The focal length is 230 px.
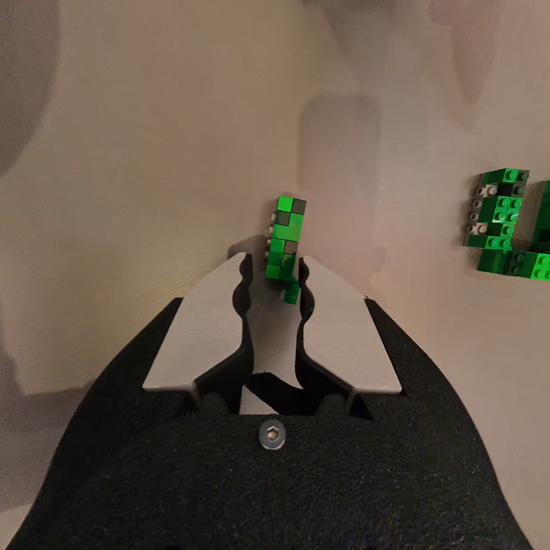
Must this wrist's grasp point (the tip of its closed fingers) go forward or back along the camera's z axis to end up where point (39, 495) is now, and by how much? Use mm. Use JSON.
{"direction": "back", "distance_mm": 99}

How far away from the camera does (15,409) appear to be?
16.0 cm

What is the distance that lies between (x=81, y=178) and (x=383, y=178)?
18.3 centimetres

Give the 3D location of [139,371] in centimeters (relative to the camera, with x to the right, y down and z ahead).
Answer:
(-3.9, 2.8, 6.5)

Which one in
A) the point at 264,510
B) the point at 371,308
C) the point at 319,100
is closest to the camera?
the point at 264,510

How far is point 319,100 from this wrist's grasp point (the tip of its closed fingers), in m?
0.10

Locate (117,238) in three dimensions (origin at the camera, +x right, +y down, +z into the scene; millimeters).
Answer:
(-98, -23, 143)

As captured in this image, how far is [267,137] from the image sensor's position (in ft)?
0.45

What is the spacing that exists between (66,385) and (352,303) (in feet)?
0.65

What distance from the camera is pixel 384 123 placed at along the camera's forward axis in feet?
0.47

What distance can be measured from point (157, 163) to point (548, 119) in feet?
0.81

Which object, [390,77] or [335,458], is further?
[390,77]

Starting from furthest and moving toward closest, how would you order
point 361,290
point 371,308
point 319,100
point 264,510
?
1. point 361,290
2. point 319,100
3. point 371,308
4. point 264,510

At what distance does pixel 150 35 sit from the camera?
123 millimetres

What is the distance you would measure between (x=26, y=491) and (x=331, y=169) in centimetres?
32.1

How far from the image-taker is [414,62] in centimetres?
13.6

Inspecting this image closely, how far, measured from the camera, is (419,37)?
0.13 m

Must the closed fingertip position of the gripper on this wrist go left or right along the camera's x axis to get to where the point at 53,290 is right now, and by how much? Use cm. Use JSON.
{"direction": "left", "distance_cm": 14.1}

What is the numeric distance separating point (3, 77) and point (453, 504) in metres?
0.24

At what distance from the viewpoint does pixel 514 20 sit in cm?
13.5

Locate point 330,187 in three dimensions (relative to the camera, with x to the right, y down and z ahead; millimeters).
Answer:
(36, -56, 147)

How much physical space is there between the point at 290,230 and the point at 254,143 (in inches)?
2.25

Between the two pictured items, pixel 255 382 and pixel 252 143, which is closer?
pixel 252 143

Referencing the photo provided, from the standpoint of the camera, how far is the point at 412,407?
5.8cm

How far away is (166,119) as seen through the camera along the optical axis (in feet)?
0.43

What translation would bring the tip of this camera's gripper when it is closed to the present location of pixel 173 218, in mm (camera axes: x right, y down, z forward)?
(-63, -25, 0)
